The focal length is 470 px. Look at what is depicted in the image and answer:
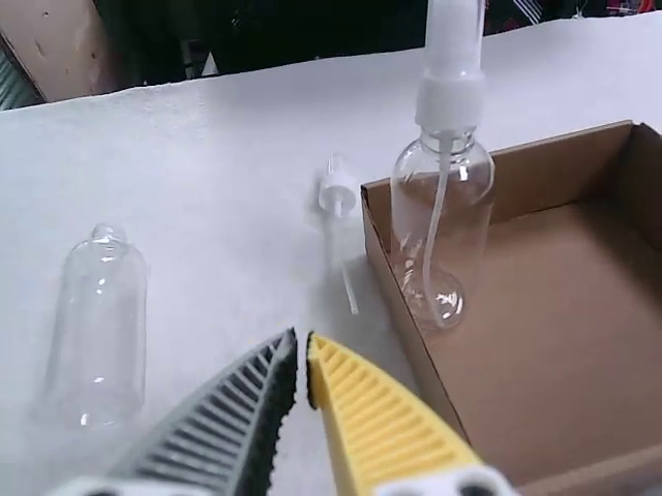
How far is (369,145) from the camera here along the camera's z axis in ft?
1.111

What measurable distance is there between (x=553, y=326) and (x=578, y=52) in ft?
0.926

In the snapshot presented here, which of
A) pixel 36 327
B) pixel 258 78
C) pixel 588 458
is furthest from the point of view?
pixel 258 78

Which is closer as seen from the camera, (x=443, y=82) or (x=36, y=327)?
(x=443, y=82)

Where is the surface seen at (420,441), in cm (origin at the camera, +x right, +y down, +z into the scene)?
(1.7, 3.7, 9.0)

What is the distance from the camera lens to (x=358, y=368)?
0.116m

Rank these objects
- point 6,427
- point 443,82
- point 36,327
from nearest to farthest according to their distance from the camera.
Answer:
1. point 443,82
2. point 6,427
3. point 36,327

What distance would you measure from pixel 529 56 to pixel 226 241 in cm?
30.2

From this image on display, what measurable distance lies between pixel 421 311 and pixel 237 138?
0.208 meters

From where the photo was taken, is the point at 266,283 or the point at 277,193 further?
the point at 277,193

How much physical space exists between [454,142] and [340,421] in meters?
0.107

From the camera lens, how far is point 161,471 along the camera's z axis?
0.080m

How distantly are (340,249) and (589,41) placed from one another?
1.017 ft

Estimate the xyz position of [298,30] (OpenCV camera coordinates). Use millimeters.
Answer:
(-37, -244, 522)

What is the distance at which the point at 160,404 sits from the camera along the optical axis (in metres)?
0.223

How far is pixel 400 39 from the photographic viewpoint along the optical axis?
1.726 feet

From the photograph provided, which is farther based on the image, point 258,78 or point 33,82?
point 33,82

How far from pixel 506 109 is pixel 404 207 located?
0.211m

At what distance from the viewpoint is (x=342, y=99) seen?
15.02 inches

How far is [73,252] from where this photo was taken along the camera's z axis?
11.54 inches

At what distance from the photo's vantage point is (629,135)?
0.244 metres

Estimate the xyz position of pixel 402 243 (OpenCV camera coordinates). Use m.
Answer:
(0.031, -0.003, 0.205)

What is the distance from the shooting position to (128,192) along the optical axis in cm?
32.9
